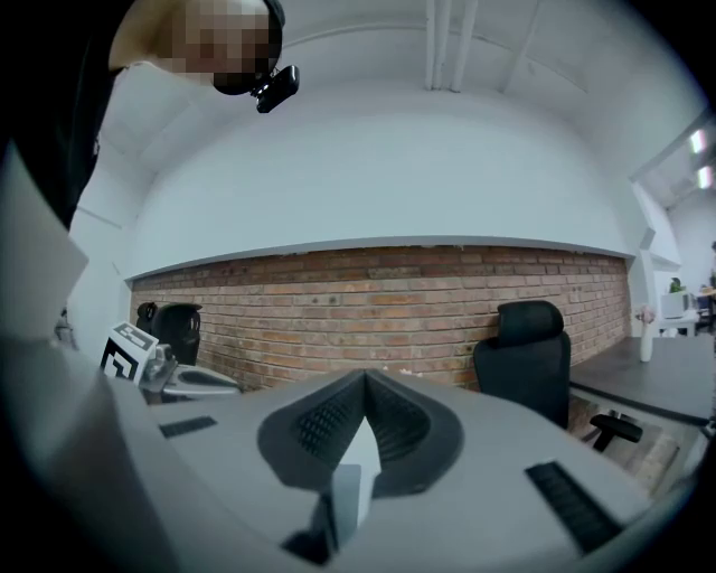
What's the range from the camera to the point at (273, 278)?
It's roughly 82.1 cm from the lens.
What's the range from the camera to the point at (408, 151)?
It's roughly 69.7 cm from the lens.
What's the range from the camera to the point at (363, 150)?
It's roughly 72.8 cm from the lens.
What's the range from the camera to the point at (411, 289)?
It's roughly 72.7 cm from the lens.
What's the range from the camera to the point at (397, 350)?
It's roughly 68.9 cm from the lens.
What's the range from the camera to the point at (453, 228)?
It's roughly 60.8 cm from the lens.
